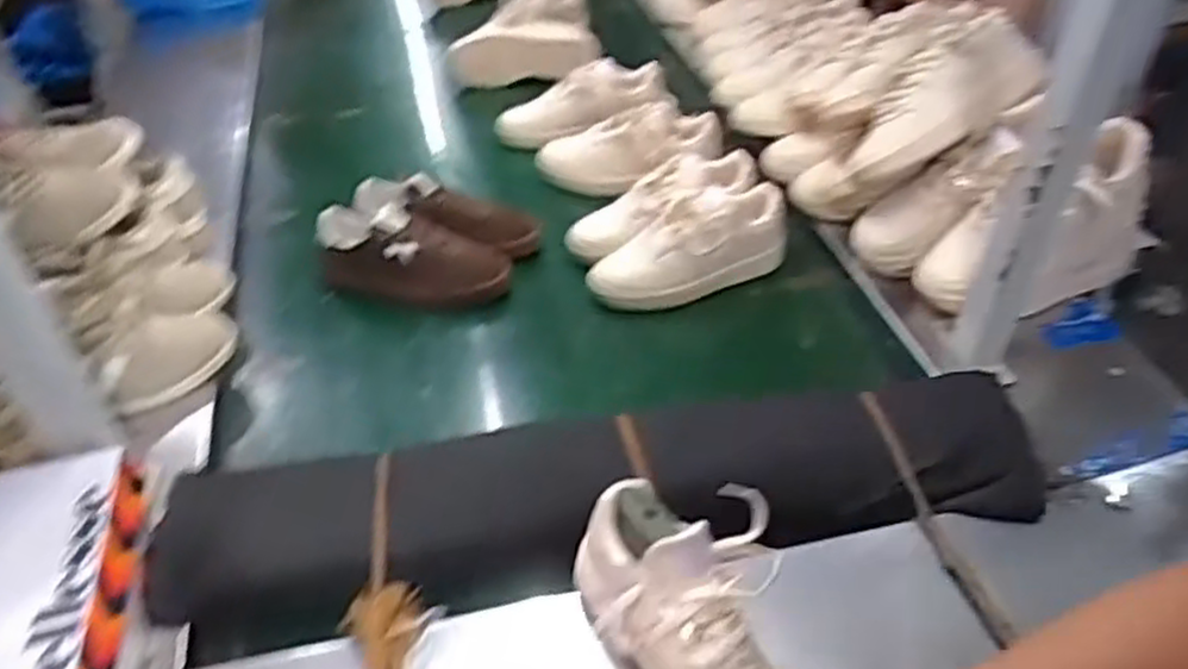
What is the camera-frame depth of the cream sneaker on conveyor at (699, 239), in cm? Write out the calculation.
Edge pixels: (586, 283), (786, 208)
Physical size across the view ≈ 27.7 cm
Size in the image = √((786 - 586)² + (283 - 208)²) = 214 px
Focal length ≈ 900 px
Depth = focal length × physical size / size in the image = 900 × 27.7 / 214 = 116.5 cm
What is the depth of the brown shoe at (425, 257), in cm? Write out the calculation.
Edge pixels: (315, 234), (510, 282)
Physical size across the view ≈ 26.0 cm
Size in the image = √((510 - 315)² + (282 - 234)²) = 201 px
Depth = focal length × physical size / size in the image = 900 × 26.0 / 201 = 116.4 cm
